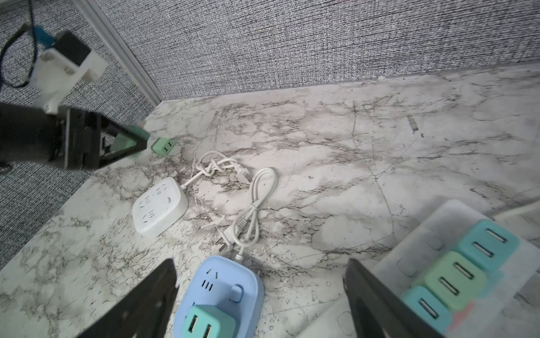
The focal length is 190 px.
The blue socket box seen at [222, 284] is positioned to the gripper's left.
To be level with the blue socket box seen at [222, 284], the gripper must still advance 92 millimeters.
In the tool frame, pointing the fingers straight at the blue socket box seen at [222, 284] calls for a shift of 55 millimeters left and 153 millimeters down.
